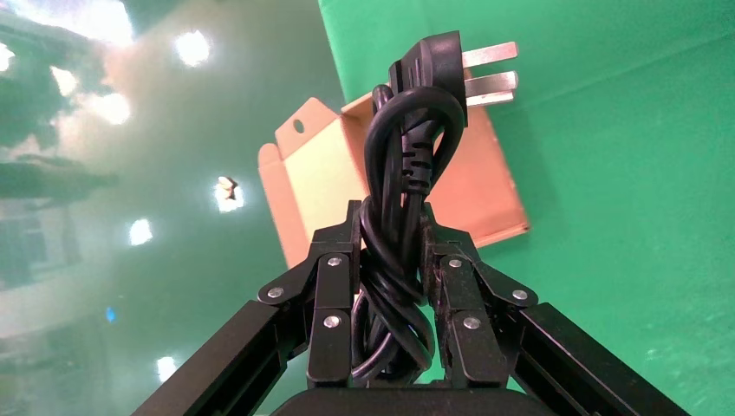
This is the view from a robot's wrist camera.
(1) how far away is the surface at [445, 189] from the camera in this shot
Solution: It's about 49.3 centimetres away.
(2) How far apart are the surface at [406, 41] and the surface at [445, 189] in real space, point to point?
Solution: Looks like 21.8 centimetres.
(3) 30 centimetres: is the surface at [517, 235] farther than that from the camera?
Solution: Yes.
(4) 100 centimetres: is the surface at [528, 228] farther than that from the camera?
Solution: No.
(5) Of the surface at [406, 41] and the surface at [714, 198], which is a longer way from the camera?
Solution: I think the surface at [406, 41].
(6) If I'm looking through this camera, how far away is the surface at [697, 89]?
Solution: Looks like 39.4 centimetres.
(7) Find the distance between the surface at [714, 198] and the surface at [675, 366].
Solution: Close to 18.9 centimetres.
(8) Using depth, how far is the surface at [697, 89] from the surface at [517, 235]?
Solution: My estimate is 23.8 centimetres.
